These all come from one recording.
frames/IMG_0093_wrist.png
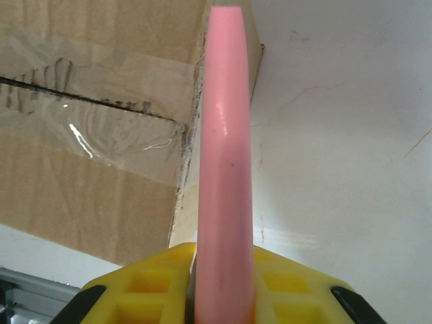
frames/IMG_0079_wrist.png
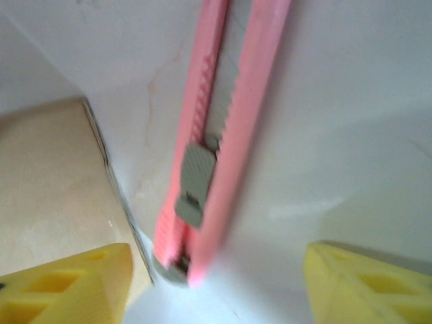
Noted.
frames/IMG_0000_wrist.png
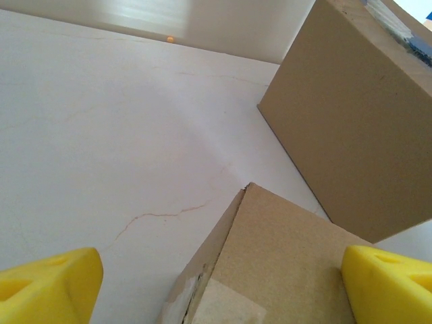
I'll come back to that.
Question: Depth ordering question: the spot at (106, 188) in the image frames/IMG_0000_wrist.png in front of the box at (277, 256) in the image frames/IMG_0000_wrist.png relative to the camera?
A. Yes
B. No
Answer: B

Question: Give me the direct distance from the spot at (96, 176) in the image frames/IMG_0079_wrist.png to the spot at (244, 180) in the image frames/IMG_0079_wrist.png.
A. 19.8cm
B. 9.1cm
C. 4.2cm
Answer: B

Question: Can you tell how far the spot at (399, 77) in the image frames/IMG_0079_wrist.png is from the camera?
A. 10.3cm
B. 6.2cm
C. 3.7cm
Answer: B

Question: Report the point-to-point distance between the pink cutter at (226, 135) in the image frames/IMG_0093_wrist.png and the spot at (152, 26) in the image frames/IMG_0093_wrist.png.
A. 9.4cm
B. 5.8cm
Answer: B

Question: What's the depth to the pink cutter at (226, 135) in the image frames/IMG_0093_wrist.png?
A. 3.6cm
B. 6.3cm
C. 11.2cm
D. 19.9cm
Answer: B

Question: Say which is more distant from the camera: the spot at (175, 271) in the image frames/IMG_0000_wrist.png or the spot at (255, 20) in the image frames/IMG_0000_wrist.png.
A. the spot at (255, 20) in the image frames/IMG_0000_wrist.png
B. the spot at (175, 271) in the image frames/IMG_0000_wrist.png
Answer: A

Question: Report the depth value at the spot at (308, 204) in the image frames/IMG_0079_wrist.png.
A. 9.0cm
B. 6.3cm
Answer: A

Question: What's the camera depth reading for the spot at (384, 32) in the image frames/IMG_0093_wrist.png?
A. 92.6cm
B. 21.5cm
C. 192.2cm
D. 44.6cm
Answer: B

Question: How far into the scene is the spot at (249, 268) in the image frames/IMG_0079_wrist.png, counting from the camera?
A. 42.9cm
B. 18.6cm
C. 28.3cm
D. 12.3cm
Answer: D

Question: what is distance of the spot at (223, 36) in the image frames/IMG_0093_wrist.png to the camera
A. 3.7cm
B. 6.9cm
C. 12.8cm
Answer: B

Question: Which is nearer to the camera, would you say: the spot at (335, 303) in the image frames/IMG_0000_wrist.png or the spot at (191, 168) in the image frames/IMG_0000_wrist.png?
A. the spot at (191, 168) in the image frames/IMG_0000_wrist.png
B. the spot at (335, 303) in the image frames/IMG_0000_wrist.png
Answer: B

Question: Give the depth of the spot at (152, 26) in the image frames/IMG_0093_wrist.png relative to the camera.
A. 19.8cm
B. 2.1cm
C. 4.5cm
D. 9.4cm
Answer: D

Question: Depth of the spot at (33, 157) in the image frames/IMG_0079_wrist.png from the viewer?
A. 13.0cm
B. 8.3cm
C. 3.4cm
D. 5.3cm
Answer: A

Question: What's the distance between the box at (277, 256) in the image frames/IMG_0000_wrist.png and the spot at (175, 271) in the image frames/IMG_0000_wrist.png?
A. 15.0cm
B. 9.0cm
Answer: A

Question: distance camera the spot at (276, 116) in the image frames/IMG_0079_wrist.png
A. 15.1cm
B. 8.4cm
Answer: B

